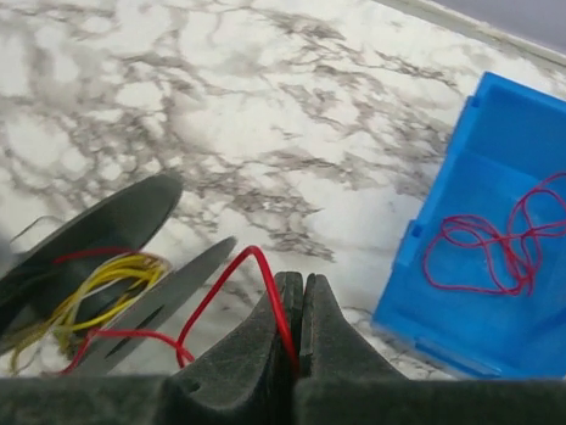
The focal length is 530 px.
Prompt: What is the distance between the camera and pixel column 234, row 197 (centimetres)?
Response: 55.5cm.

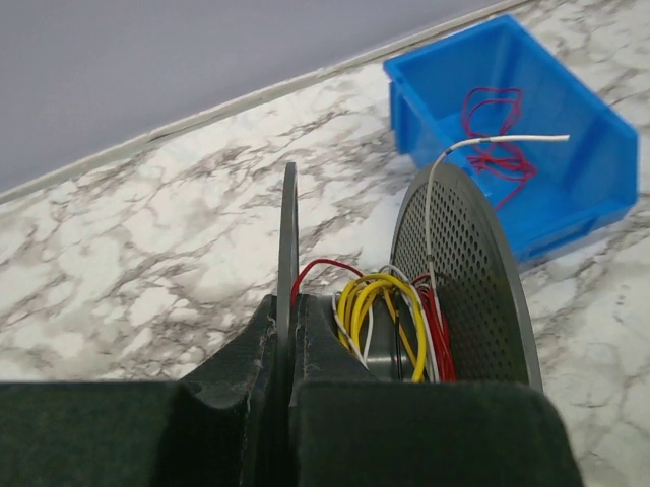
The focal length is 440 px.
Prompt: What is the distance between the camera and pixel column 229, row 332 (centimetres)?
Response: 46.7cm.

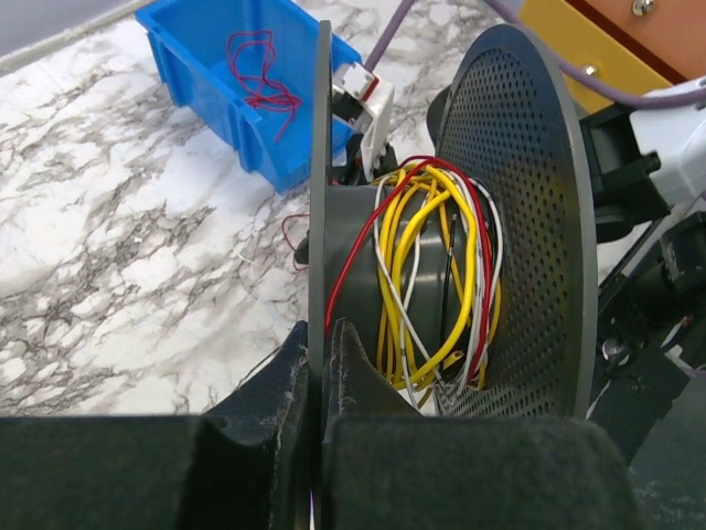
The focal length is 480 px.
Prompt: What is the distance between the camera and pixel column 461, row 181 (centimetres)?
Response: 16.5cm.

